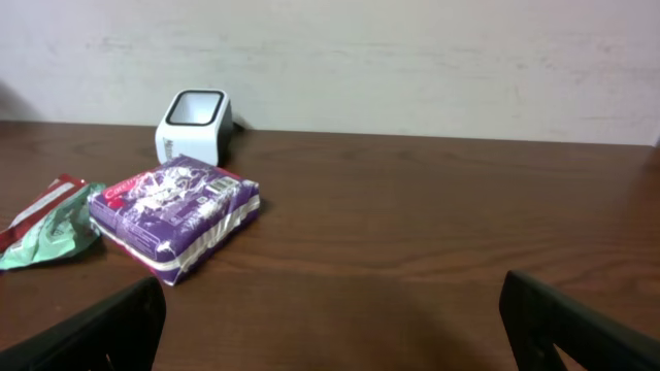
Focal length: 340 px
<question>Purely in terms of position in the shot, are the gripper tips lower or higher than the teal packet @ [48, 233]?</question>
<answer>lower</answer>
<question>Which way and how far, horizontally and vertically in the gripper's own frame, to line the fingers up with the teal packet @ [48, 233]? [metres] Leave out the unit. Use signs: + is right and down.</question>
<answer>[-0.257, 0.096]</answer>
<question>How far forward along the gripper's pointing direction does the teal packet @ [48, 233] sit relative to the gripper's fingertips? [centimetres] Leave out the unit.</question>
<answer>18.4</answer>
